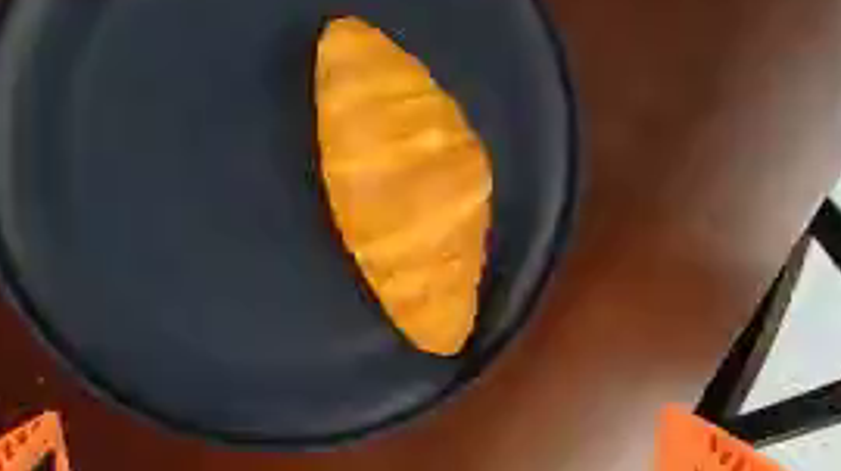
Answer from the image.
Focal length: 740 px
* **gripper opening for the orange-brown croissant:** 6.9 centimeters
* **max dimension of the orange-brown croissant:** 11.7 centimeters
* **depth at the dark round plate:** 31.6 centimeters
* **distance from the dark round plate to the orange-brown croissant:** 13.6 centimeters
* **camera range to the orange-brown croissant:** 29.0 centimeters
